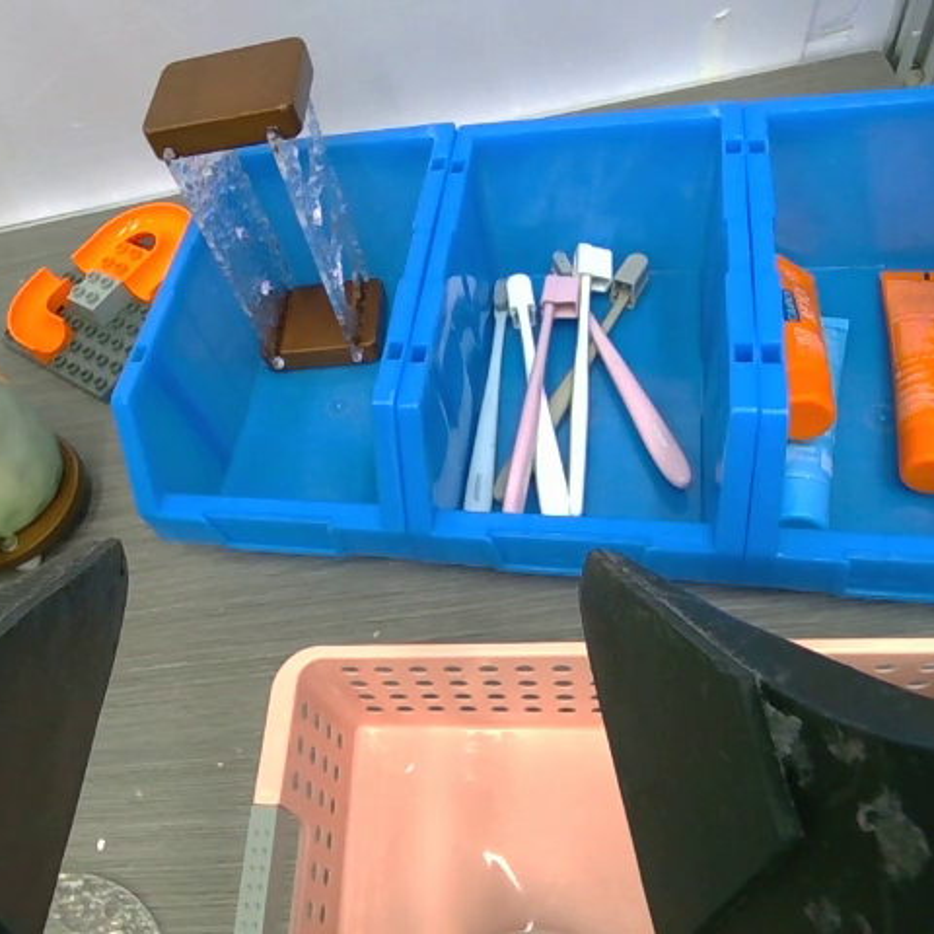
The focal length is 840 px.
Query: Is the blue plastic bin at pixel 888,174 less than 22 centimeters away from the gripper tips or not?
Result: no
Query: How much more forward travel do the fingers need to be level with the pink basket at pixel 434,822? Round it. Answer in a sentence.
Result: The pink basket at pixel 434,822 lies ahead of the gripper tips, along the gripper axis, by 4 centimeters.
Query: Should you shift left or right to be lined up with the pink basket at pixel 434,822? Answer in a sentence.
Result: Measured against the claw, the pink basket at pixel 434,822 lies right.
